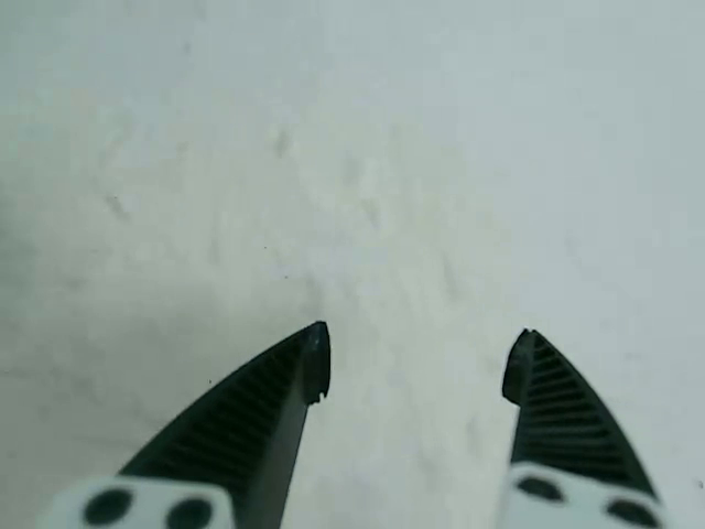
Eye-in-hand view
**Question:** The spot at pixel (x=643, y=402) is how far from the camera, in inches?
**Answer:** approx. 7.8 inches

**Question:** Measure how much further back the spot at pixel (x=362, y=106) is relative to the spot at pixel (x=33, y=441). Answer in inches.
**Answer:** approx. 1.4 inches

**Question:** Quick one: depth of the spot at pixel (x=212, y=46), in inches?
**Answer:** approx. 8.6 inches

**Question:** What's the camera's distance to the spot at pixel (x=532, y=110), in inches?
**Answer:** approx. 8.7 inches

**Question:** How far off is the spot at pixel (x=45, y=378) from whoever took this picture, in inches?
**Answer:** approx. 7.3 inches

**Question:** How far are the spot at pixel (x=362, y=106) and the spot at pixel (x=643, y=402) from each other, in inches?
**Answer:** approx. 6.6 inches

**Question:** how far away is the spot at pixel (x=343, y=241) from the camera in this shot
Answer in inches.
**Answer:** approx. 8.0 inches

